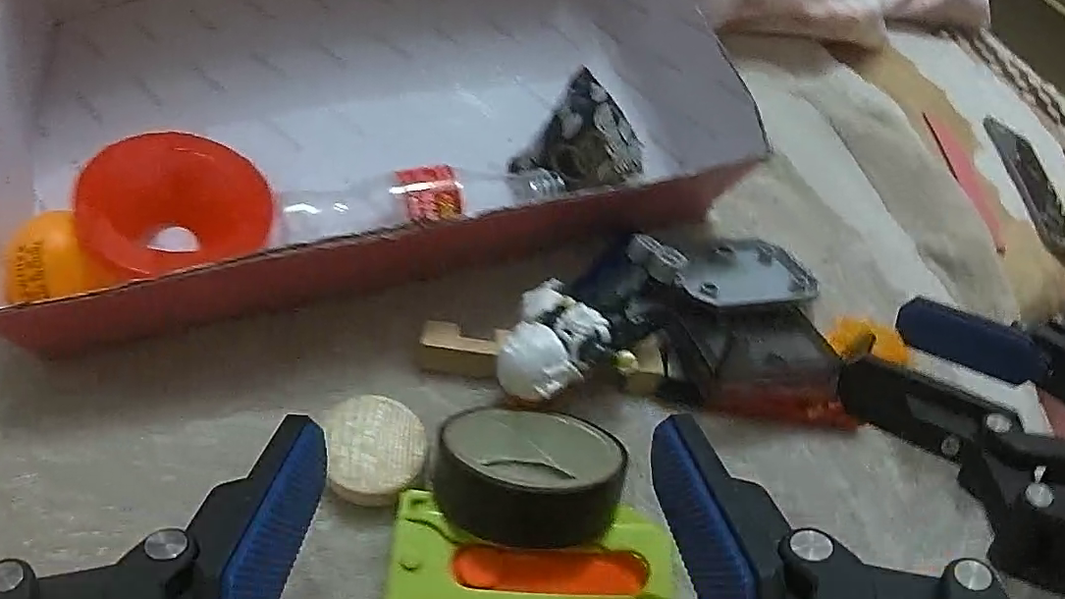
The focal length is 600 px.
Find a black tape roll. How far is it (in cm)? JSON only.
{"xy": [531, 475], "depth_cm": 13.1}
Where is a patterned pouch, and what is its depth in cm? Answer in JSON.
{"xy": [581, 137], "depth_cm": 20.9}
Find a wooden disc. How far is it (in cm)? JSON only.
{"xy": [374, 451], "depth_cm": 15.5}
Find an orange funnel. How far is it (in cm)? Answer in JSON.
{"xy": [175, 206], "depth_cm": 19.5}
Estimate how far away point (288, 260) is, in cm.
15.9
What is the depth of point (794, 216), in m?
0.263
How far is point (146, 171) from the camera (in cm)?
18.4
